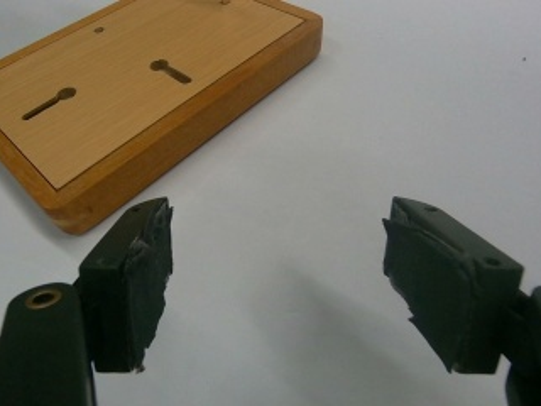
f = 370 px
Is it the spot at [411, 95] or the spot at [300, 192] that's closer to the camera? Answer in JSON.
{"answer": "spot at [300, 192]"}
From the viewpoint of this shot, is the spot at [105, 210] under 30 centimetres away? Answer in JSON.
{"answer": true}
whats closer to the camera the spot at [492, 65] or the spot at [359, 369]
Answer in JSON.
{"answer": "spot at [359, 369]"}
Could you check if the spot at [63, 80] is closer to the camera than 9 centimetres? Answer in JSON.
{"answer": false}
